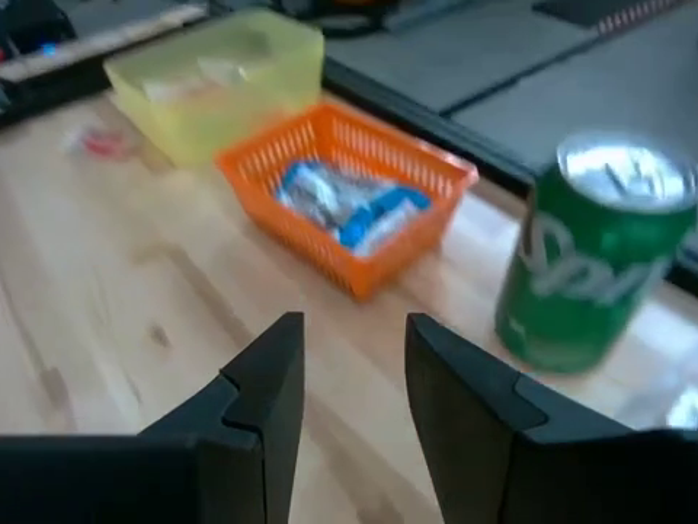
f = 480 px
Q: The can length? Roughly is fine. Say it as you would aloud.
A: five inches
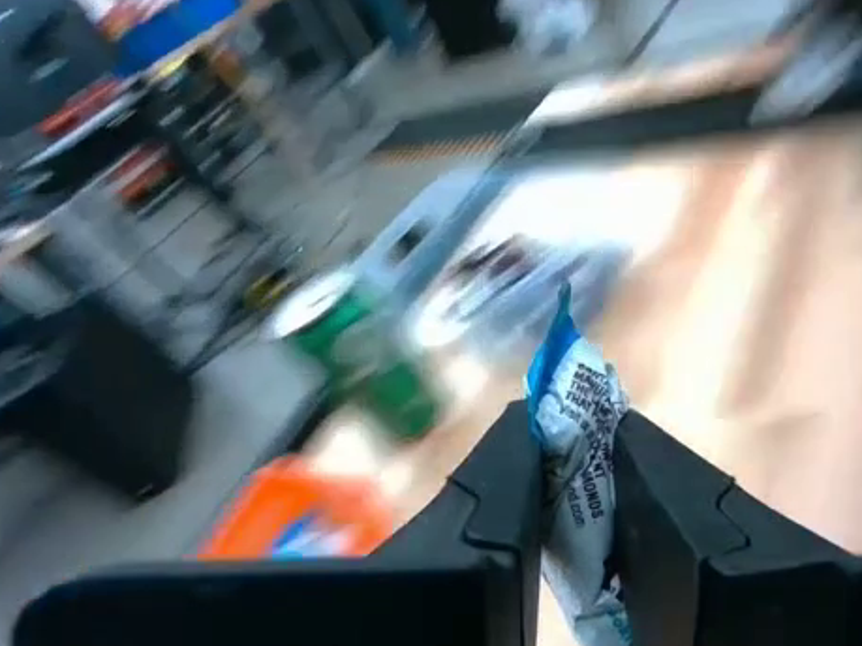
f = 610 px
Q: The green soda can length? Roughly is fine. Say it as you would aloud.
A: five inches
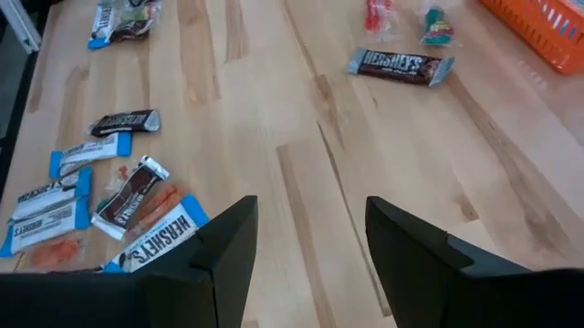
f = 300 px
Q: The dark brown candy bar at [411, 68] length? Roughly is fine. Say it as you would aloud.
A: four inches
